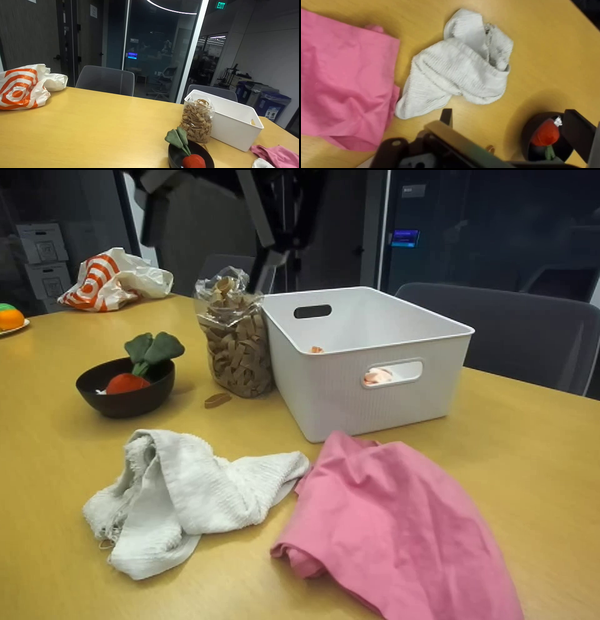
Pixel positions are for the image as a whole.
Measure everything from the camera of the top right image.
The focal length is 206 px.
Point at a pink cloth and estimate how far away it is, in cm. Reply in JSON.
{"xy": [342, 72], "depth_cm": 34.9}
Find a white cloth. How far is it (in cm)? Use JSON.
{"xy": [460, 69], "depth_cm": 38.3}
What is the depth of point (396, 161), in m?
0.091
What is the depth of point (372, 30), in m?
0.344
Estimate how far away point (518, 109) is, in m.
0.533
